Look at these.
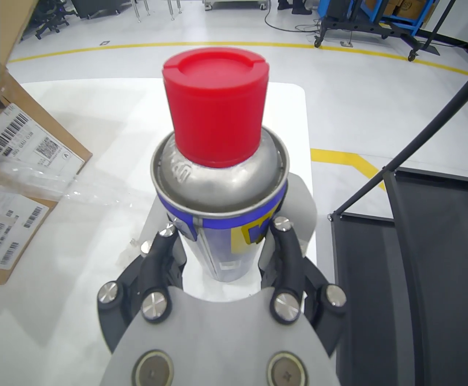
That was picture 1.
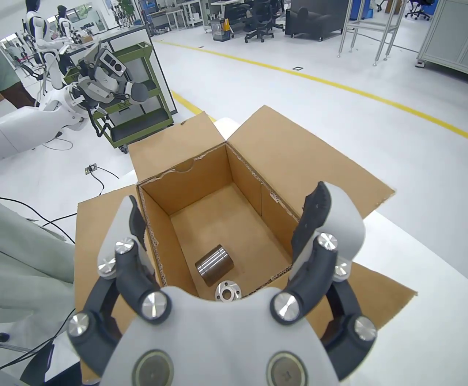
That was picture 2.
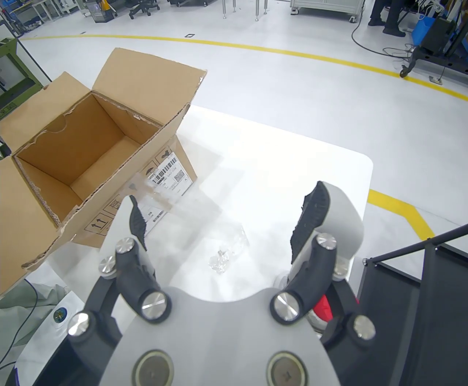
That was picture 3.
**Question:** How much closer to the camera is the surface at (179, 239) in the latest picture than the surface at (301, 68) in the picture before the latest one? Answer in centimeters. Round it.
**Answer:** 187 cm

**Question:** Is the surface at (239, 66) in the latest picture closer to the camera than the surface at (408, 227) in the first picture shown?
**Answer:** Nope

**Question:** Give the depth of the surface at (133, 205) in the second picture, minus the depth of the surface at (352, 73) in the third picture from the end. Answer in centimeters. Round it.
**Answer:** -135 cm

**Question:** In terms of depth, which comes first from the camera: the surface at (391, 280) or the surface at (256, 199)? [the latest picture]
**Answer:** The surface at (256, 199)

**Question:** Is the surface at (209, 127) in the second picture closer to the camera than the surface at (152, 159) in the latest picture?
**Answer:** Nope

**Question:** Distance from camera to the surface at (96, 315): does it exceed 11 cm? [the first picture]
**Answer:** Yep

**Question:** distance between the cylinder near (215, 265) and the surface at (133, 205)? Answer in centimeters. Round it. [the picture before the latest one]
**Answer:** Approximately 30 cm

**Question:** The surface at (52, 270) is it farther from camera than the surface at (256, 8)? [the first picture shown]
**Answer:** Nope

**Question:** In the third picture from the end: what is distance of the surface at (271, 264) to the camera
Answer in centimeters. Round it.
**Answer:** Approximately 9 cm

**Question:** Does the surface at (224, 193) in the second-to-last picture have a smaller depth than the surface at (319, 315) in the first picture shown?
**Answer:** Nope

